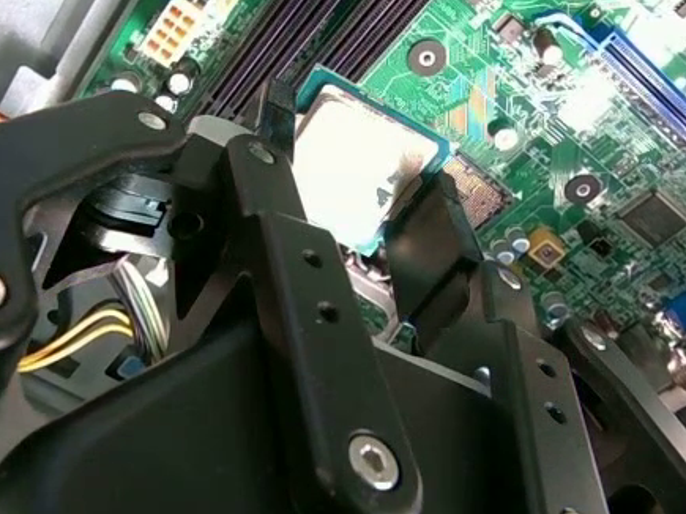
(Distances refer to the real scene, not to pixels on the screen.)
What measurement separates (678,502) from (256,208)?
0.261ft

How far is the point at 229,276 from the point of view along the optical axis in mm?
96

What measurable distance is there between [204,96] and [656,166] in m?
0.153

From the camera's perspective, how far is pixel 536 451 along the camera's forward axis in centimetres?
8.2

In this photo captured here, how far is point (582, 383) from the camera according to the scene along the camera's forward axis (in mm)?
121

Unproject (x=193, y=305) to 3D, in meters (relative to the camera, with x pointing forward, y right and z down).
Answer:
(0.107, -0.026, 0.008)

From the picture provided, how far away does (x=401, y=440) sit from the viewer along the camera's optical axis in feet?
0.232

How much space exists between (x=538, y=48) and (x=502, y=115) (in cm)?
2.7

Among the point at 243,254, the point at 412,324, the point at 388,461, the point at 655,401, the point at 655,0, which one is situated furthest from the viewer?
the point at 655,0

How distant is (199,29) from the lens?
0.607ft

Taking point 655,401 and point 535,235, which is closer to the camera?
point 655,401

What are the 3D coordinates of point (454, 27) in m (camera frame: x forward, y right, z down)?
(0.186, 0.034, -0.069)

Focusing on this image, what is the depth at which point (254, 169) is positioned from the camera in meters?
0.108

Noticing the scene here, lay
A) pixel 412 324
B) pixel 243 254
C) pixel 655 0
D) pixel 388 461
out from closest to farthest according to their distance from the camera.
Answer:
pixel 388 461
pixel 243 254
pixel 412 324
pixel 655 0

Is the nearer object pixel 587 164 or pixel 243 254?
pixel 243 254

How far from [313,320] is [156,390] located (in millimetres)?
21

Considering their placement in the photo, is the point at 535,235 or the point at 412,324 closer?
the point at 412,324

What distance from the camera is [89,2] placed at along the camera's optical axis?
192 mm

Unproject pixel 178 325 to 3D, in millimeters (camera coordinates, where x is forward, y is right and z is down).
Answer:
(106, -28, 12)

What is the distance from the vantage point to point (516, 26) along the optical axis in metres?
0.183

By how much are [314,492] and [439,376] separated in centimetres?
3.8

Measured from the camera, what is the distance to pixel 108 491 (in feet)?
0.186

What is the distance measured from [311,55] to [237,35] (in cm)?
2.4
